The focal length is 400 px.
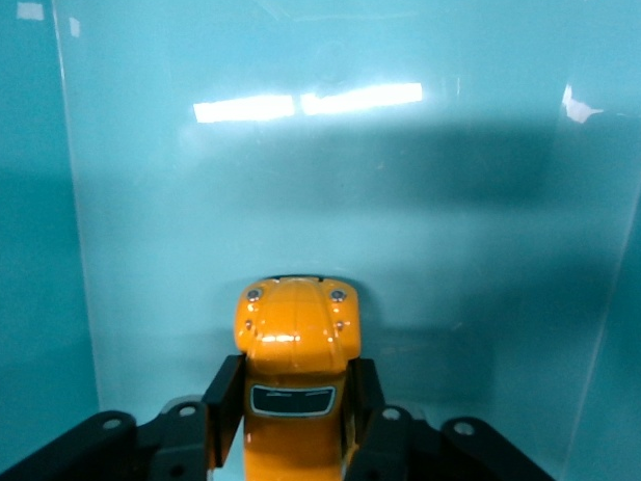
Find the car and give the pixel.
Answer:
[296, 331]

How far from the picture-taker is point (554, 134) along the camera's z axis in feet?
0.47

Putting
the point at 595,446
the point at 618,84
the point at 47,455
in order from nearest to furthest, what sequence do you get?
the point at 47,455 < the point at 618,84 < the point at 595,446

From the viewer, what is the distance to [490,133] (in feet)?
0.48

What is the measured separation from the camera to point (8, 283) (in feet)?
0.49

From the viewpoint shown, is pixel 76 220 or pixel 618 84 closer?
pixel 618 84

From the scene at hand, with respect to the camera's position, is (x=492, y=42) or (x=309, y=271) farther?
(x=309, y=271)

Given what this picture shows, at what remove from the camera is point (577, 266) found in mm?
153

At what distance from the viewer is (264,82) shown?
15.6 centimetres

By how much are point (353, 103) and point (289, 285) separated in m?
0.07

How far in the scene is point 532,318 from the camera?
16.1 centimetres

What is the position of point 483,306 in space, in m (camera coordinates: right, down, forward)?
(0.067, 0.027, 0.164)

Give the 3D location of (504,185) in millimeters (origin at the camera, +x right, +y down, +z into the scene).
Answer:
(69, -21, 151)

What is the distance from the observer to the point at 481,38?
5.52 inches

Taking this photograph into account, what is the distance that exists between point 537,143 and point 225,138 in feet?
0.39

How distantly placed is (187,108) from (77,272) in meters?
0.09

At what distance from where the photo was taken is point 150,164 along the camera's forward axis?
0.565 ft

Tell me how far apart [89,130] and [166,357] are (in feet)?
0.36
